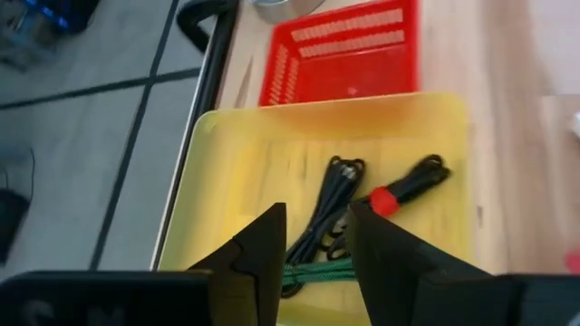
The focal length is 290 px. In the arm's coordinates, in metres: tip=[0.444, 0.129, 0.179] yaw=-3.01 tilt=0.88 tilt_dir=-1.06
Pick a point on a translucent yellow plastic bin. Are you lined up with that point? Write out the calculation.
Translucent yellow plastic bin: pixel (263, 150)
Going straight down, the gripper lands at: (387, 267)
Offset right in the picture: about -0.121 m
Offset up in the picture: about 0.137 m
Picture right, in the arm's axes = (cos(yaw), sin(yaw)) = (cos(-3.01), sin(-3.01)) = (-0.991, -0.131)
Picture up, in the arm's axes = (-sin(yaw), cos(yaw)) = (0.131, -0.991)
Move = offset right * picture right + offset up * picture up = -0.121 * (-0.991, -0.131) + 0.137 * (0.131, -0.991) = (0.138, -0.120) m
Goal = tip + move = (0.444, 0.129) + (0.138, -0.120) = (0.582, 0.009) m
Distance to move = sqrt(0.138^2 + (-0.120)^2) = 0.183 m
Lined up (within 0.02 m)? 0.183 >= 0.02, so no
